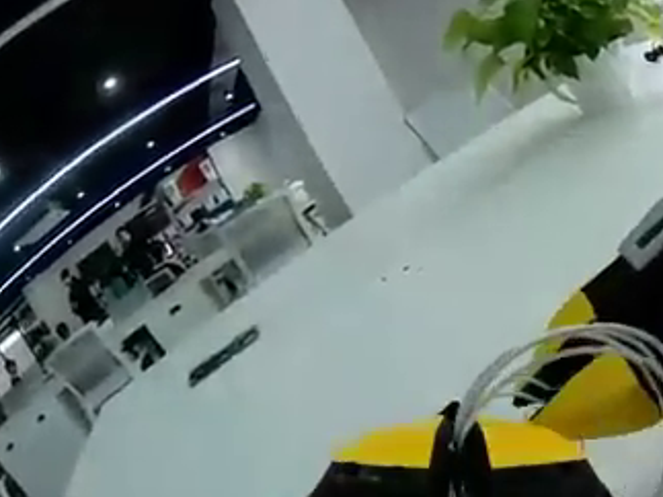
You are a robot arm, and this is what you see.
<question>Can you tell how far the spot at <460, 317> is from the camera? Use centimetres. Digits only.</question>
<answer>37.9</answer>
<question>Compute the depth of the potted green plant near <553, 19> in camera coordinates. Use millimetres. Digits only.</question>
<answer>611</answer>
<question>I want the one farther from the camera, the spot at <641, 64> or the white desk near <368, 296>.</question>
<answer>spot at <641, 64></answer>
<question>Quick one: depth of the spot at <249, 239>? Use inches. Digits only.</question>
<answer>90.7</answer>
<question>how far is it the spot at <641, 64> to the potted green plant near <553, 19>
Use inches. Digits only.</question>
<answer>20.0</answer>
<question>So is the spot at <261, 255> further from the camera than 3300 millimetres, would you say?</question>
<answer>no</answer>
